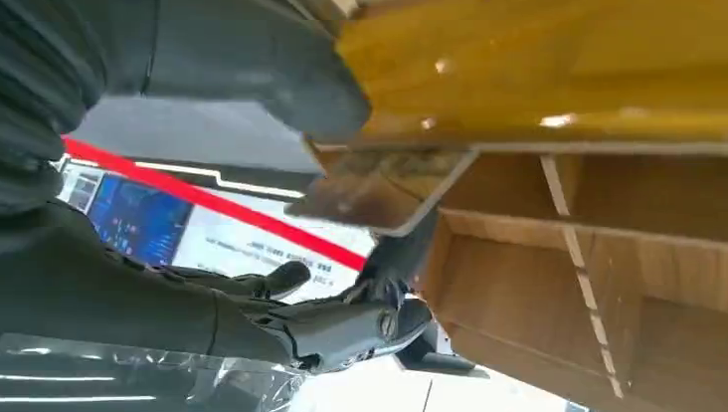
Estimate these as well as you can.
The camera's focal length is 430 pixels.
Point to the pale glossy card. -> 383,188
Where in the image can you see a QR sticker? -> This photo doesn't show any QR sticker.
Compute the norm of the vector from the spot at pixel 657,354 to the spot at pixel 351,45. -> 201 mm.
distance the spot at pixel 706,329 and the spot at pixel 640,67 -> 156 mm.
